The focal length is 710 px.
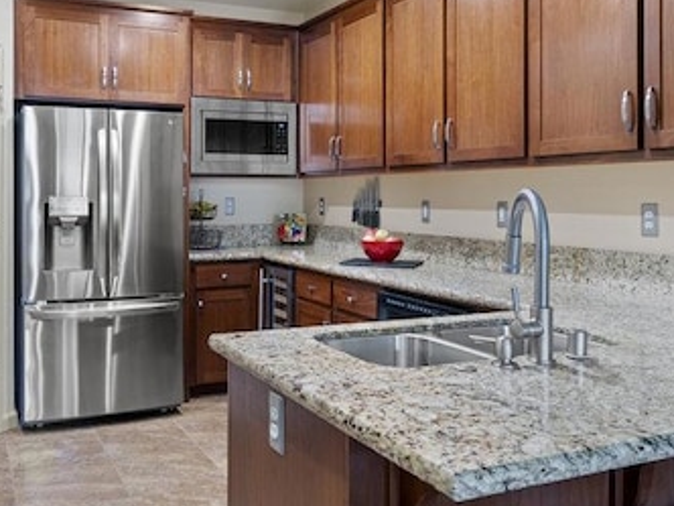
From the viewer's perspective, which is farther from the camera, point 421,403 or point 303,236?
point 303,236

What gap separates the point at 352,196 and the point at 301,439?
3.22 metres

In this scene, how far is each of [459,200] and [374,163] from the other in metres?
0.47

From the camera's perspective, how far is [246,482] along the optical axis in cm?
171

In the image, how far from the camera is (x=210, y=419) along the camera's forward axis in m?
3.96

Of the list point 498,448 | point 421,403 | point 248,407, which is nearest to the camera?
point 498,448

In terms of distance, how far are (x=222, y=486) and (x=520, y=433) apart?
2.24m

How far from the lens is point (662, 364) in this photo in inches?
63.5

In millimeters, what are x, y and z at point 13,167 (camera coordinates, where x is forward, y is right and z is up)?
(3546, -1712, 447)

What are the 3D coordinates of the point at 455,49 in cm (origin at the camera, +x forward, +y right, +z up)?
(315, 52, 90)

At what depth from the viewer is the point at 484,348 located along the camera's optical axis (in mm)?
2011

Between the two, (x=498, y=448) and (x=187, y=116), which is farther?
(x=187, y=116)

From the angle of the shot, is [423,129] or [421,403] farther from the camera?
[423,129]

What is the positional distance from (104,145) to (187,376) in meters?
1.48

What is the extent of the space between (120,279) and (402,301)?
162 centimetres

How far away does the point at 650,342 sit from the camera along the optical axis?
6.13ft

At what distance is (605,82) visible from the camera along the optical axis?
247 cm

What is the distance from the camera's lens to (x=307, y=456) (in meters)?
1.43

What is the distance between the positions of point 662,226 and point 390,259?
1332 mm

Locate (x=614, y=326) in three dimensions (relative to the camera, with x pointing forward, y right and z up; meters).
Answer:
(2.12, 0.76, -0.20)

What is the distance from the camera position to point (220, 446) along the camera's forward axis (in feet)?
11.7

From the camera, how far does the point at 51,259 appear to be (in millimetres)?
3582

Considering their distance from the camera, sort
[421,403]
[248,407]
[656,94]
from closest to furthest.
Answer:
[421,403] < [248,407] < [656,94]
